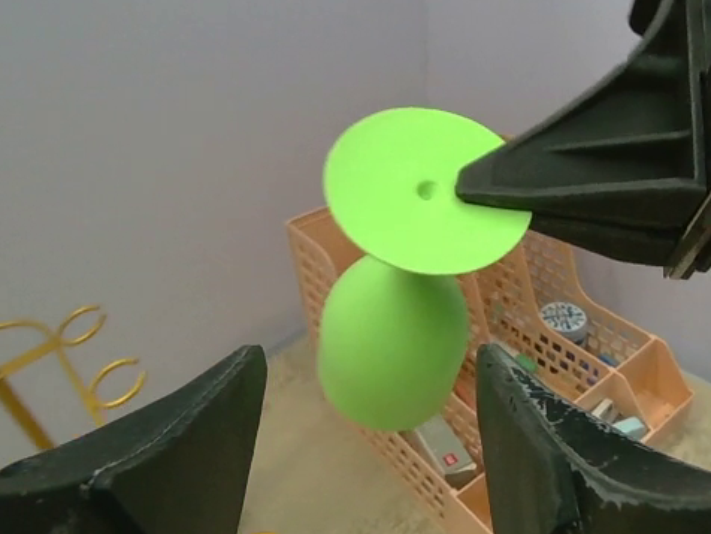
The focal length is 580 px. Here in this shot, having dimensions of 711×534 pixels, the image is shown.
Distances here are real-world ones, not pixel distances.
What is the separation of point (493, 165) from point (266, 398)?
64.2cm

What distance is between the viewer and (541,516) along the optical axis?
8.1 centimetres

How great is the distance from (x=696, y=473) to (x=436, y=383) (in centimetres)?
22.0

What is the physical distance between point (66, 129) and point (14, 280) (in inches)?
6.44

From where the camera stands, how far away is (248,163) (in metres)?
0.748

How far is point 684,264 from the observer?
0.699 ft

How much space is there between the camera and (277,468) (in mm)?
694

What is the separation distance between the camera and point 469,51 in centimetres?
82.1

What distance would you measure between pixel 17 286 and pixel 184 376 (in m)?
0.253

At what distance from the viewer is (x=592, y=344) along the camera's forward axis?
0.736 meters

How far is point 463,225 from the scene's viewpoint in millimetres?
198

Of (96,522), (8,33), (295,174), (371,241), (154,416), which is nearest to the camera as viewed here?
(96,522)

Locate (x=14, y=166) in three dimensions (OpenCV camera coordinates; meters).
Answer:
(-0.325, -0.096, 0.577)

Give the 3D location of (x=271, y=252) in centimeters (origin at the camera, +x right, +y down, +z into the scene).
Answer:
(-11.7, -2.1, 82.6)

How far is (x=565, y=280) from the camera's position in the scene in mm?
745

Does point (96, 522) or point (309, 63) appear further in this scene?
point (309, 63)

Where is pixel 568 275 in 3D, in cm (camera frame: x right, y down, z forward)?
(27.8, 1.2, 73.8)

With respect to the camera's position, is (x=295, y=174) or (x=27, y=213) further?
(x=295, y=174)

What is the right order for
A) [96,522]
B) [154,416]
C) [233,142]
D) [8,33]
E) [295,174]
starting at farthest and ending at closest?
[295,174]
[233,142]
[8,33]
[154,416]
[96,522]

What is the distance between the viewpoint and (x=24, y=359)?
0.390 meters

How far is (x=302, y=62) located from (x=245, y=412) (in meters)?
0.682

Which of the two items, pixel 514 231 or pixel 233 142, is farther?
pixel 233 142

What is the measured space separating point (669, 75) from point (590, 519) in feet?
0.630
